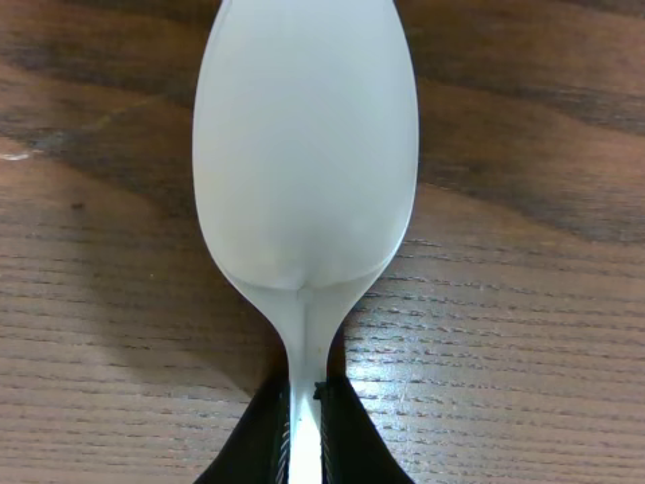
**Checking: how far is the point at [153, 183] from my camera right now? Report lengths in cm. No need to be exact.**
Maybe 7 centimetres.

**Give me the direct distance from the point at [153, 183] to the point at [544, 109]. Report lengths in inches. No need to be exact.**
3 inches or so.

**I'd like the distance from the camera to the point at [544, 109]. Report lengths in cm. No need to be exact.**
7 centimetres, roughly.

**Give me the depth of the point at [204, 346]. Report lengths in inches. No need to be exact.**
It's 4 inches away.

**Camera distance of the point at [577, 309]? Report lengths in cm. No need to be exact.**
9 centimetres or so.

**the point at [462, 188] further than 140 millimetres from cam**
Nope

